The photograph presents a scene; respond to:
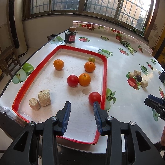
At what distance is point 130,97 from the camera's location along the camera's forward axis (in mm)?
226

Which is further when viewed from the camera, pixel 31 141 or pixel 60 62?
pixel 60 62

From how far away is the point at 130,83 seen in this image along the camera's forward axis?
26.7cm

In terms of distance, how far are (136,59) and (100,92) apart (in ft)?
1.322

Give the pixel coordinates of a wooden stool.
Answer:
[7, 59]

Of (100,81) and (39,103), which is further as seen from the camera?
(100,81)

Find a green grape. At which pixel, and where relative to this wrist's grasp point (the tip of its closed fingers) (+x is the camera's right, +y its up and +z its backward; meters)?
(91, 59), offset (0.036, 0.120, -0.146)

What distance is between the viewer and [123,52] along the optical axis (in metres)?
0.432

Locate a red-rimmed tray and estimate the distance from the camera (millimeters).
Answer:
(22, 89), 157 millimeters

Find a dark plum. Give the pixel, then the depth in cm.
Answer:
(139,78), 27.4 cm

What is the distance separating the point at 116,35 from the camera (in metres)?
0.558

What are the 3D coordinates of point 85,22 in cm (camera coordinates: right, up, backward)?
(6.4, 106.7, -107.3)

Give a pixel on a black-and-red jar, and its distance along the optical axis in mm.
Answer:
[70,36], 353 mm

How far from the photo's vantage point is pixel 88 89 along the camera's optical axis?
8.64 inches

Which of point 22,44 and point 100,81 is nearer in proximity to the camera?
point 100,81

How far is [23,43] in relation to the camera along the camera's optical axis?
1.303 m

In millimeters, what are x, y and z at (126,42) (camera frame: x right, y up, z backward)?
(355, 323, -504)

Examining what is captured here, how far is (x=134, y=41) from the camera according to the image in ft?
1.817

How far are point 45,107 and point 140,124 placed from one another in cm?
28.3

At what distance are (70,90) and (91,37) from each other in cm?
45.6

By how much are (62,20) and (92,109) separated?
1.576m

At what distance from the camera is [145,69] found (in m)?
0.372
